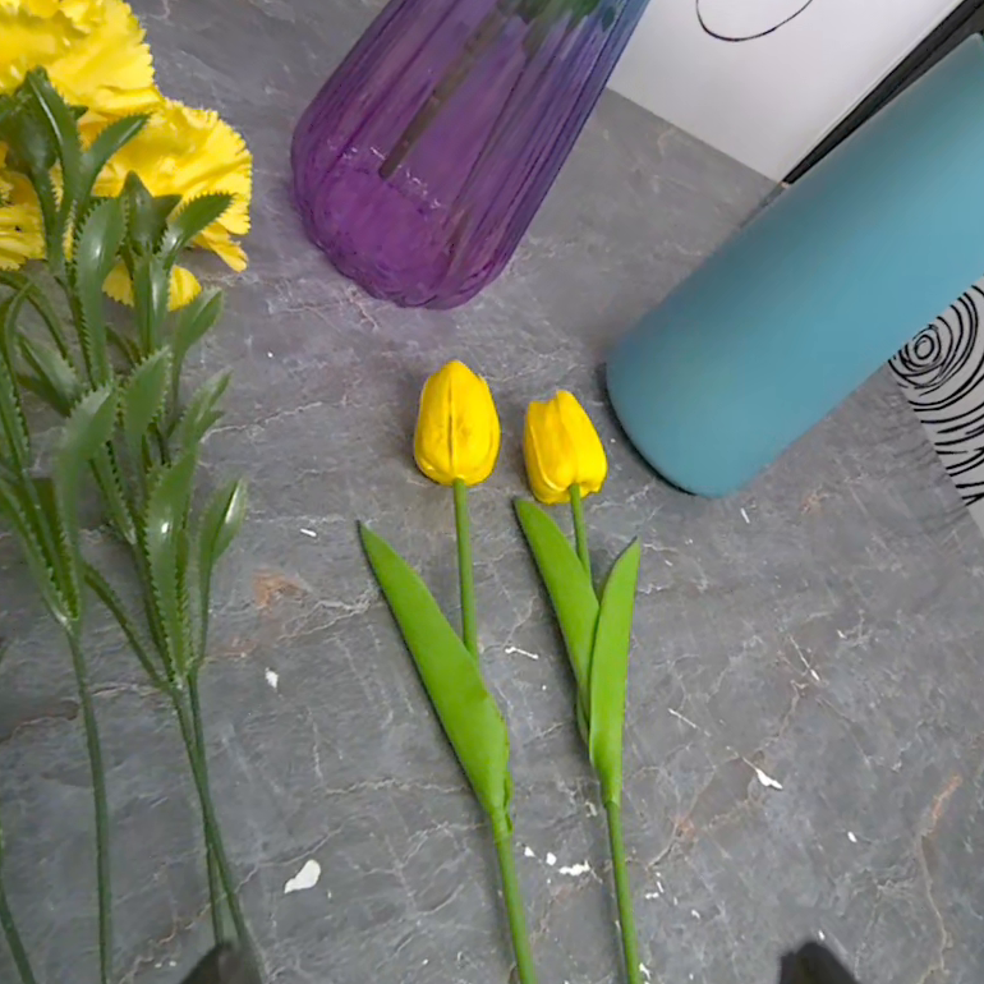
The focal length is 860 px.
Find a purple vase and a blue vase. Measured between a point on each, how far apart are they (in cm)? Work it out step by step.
Purple vase: at (441, 127), depth: about 33.1 cm
Blue vase: at (858, 254), depth: about 36.3 cm
Difference in the image plane: about 17.7 cm
Depth difference = 36.3 - 33.1 = 3.2 cm
Total distance = sqrt(difference in the image plane^2 + depth difference^2) = sqrt(17.7^2 + 3.2^2) = 18.0 cm
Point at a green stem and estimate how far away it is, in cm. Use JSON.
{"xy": [518, 925], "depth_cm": 26.1}
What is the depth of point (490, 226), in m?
0.368
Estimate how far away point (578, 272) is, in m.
0.512
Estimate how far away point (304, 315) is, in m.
0.351
